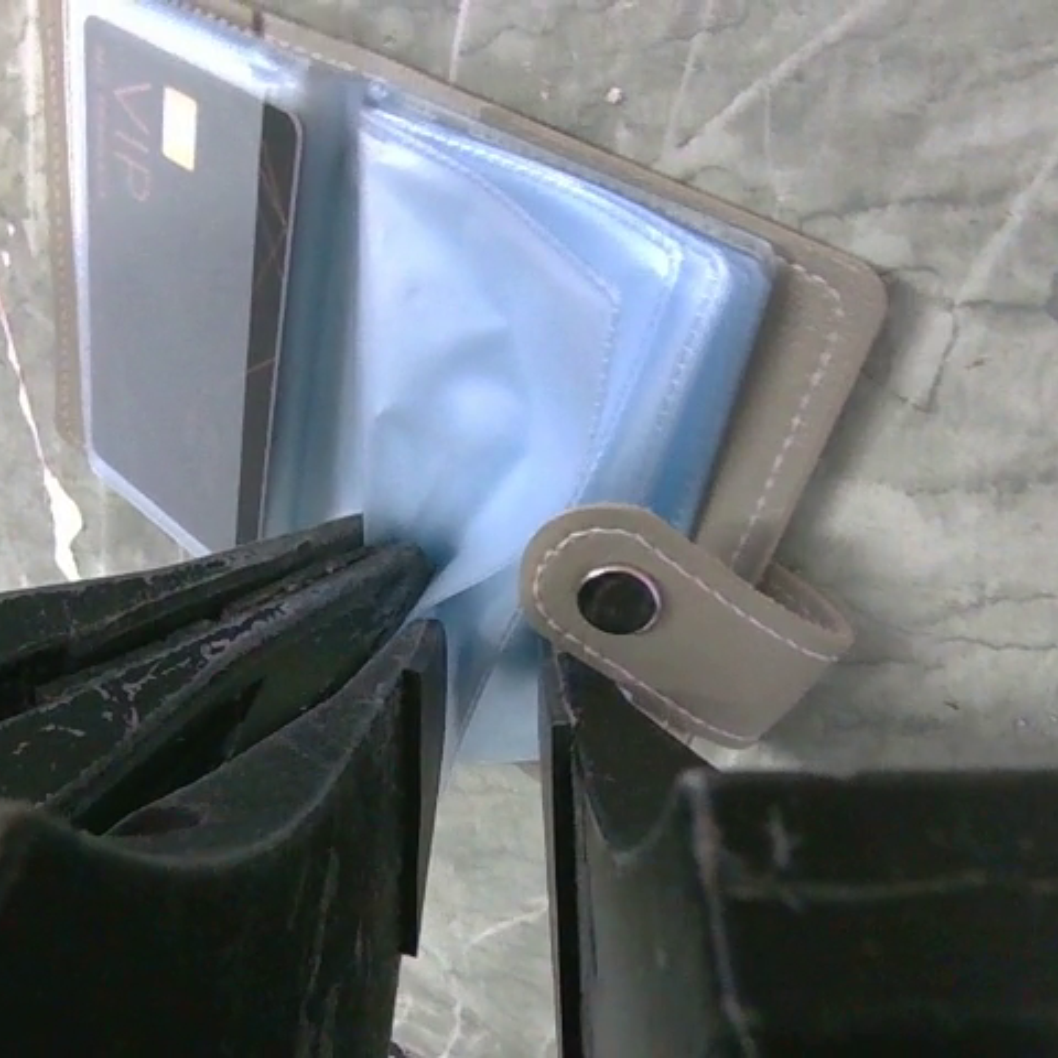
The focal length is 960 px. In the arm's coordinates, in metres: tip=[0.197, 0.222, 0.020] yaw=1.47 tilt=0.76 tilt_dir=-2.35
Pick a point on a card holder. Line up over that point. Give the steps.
Card holder: pixel (541, 347)
Going straight down, the gripper lands at: (494, 642)
Error right in the image ≈ 0.009 m
Error up in the image ≈ 0.048 m
Image right, in the arm's axes = (cos(yaw), sin(yaw)) = (cos(1.47), sin(1.47)) = (0.101, 0.995)
Image up, in the arm's axes = (-sin(yaw), cos(yaw)) = (-0.995, 0.101)
Move = error right × image right + error up × image up = 0.009 × (0.101, 0.995) + 0.048 × (-0.995, 0.101) = (-0.047, 0.014) m
Goal = tip + move = (0.197, 0.222) + (-0.047, 0.014) = (0.150, 0.236) m
Length of the move = √((-0.047)² + 0.014²) = 0.049 m
Lined up before the move (within 0.02 m)? 0.049 ≥ 0.02, so no
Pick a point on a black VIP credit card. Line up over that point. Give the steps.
Black VIP credit card: pixel (190, 144)
Going straight down, the gripper lands at: (494, 642)
Error right in the image ≈ -0.056 m
Error up in the image ≈ 0.072 m
Image right, in the arm's axes = (cos(yaw), sin(yaw)) = (cos(1.47), sin(1.47)) = (0.101, 0.995)
Image up, in the arm's axes = (-sin(yaw), cos(yaw)) = (-0.995, 0.101)
Move = error right × image right + error up × image up = -0.056 × (0.101, 0.995) + 0.072 × (-0.995, 0.101) = (-0.077, -0.048) m
Goal = tip + move = (0.197, 0.222) + (-0.077, -0.048) = (0.120, 0.174) m
Length of the move = √((-0.077)² + (-0.048)²) = 0.091 m
Lined up before the move (within 0.02 m)? 0.091 ≥ 0.02, so no
